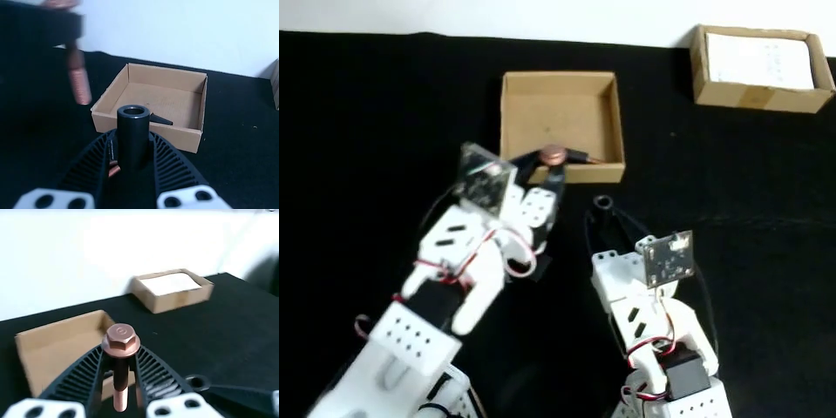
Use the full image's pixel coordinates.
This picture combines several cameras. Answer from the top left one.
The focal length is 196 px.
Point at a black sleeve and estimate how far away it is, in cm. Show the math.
Location: (133, 130)
Opposite edges: (131, 169), (134, 105)
Span in pixels = √((134 − 131)² + (169 − 105)²) = 64 px
Actual span ≈ 3.9 cm
Distance from the camera = focal length × actual span ÷ span in pixels = 196 × 3.9 ÷ 64 = 11.9 cm
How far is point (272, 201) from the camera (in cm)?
22.0
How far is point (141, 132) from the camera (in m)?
0.11
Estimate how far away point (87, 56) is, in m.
0.52
